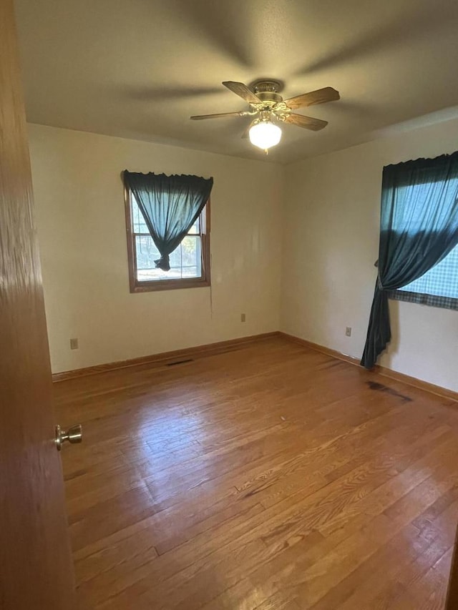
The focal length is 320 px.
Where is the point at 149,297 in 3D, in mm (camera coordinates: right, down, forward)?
(-918, -83, 3750)

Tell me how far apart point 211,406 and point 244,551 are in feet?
4.41

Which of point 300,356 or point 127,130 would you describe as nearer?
point 127,130

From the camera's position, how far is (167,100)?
2400mm

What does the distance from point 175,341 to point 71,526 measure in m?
2.48

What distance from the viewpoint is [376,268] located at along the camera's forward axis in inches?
137

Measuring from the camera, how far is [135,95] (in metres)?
2.32

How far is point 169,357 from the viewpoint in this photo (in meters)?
3.95

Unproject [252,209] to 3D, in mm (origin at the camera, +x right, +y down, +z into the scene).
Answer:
(309, -1266, 4297)

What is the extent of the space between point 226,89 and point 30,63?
120cm

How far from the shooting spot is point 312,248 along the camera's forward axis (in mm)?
4207

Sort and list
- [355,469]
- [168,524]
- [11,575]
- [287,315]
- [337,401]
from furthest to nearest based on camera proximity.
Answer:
[287,315], [337,401], [355,469], [168,524], [11,575]

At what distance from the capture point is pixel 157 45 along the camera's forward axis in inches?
68.7

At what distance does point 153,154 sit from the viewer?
138 inches

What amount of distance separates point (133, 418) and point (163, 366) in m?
1.10

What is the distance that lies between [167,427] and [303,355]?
2.10 meters

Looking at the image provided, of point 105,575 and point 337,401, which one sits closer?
point 105,575

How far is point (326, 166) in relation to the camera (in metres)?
3.87

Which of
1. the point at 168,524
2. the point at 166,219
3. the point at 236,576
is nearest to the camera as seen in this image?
the point at 236,576

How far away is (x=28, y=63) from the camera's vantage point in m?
1.91

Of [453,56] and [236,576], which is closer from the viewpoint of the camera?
[236,576]

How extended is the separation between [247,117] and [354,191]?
5.08 feet

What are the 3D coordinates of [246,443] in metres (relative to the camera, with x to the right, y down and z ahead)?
(0.12, 0.98, 2.29)
